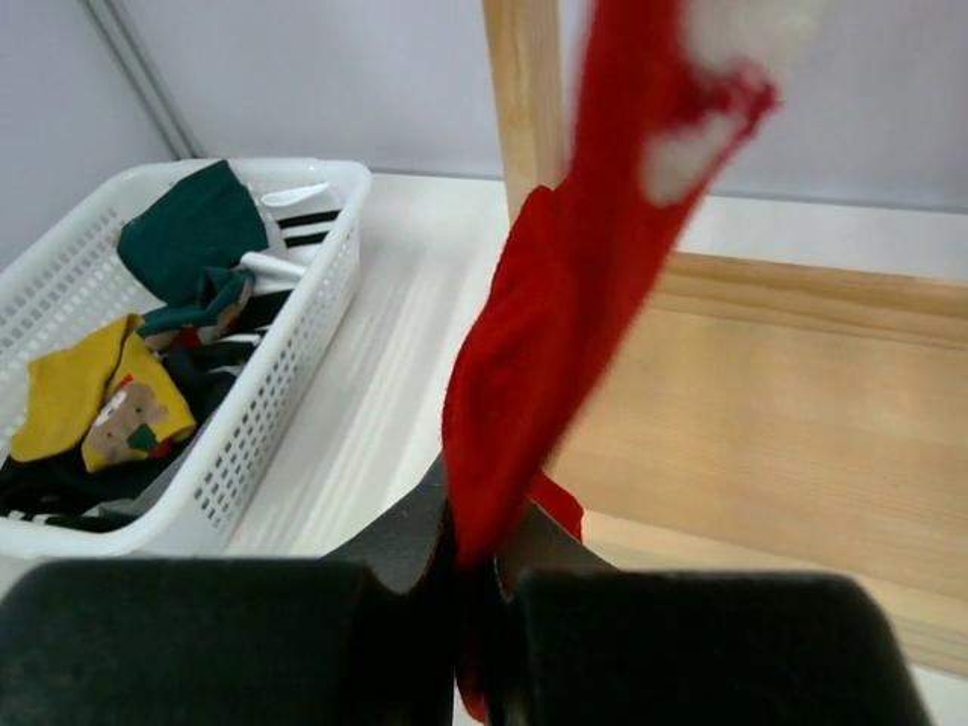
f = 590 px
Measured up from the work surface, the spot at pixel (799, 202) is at zero centimetres.
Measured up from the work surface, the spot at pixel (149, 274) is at six centimetres.
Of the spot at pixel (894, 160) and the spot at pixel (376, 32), the spot at pixel (376, 32) is higher.
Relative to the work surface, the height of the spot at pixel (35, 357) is five centimetres.
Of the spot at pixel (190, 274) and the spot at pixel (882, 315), the spot at pixel (190, 274) is higher.
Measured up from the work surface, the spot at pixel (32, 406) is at four centimetres.
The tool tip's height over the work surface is twenty-two centimetres.
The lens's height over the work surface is thirty-four centimetres.
